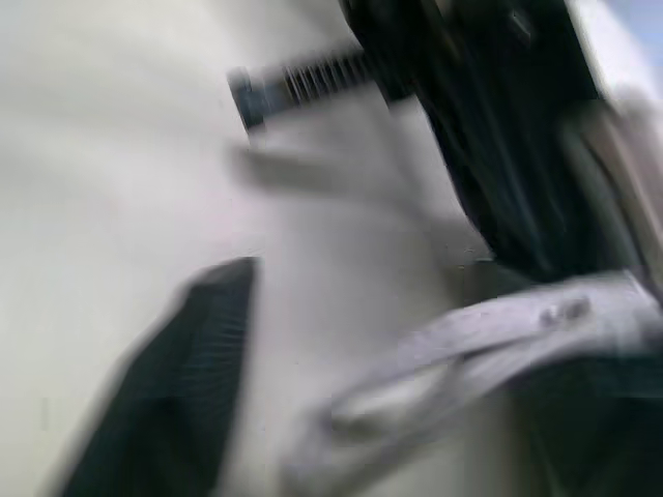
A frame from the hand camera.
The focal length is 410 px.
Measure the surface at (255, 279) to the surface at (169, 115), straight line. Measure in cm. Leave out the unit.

5.5

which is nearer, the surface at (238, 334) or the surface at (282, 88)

surface at (238, 334)

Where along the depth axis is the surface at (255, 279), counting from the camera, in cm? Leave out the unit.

9.4

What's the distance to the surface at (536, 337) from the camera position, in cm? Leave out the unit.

6.8

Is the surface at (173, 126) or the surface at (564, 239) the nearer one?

surface at (564, 239)

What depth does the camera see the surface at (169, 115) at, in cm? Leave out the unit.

11.3

